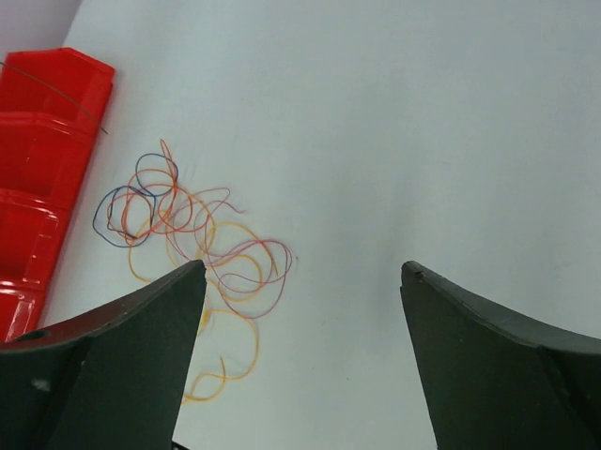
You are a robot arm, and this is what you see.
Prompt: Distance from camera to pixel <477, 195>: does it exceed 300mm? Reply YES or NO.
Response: YES

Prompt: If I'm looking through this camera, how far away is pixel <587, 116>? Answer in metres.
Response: 0.376m

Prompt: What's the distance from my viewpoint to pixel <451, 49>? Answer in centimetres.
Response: 44.1cm

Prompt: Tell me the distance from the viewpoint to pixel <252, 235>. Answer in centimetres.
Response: 46.3cm

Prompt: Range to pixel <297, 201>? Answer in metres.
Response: 0.455m

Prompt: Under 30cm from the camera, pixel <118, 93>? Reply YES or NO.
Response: NO

